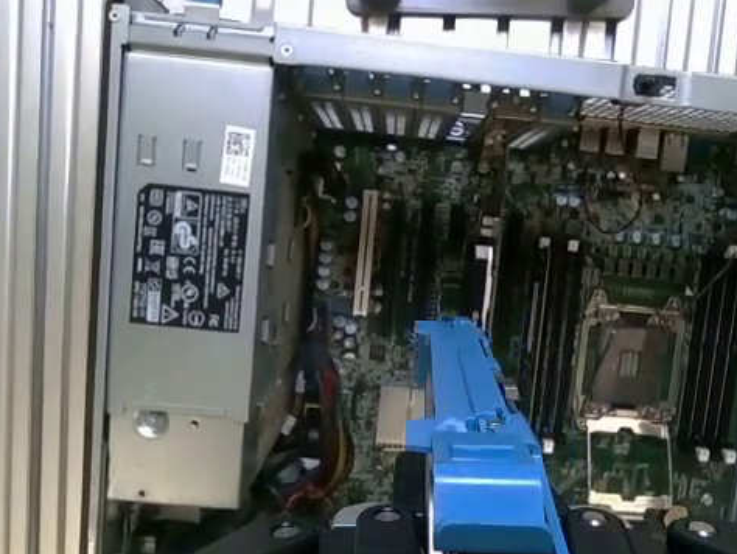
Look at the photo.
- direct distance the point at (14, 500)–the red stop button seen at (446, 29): no red stop button in this image
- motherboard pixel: (543, 301)
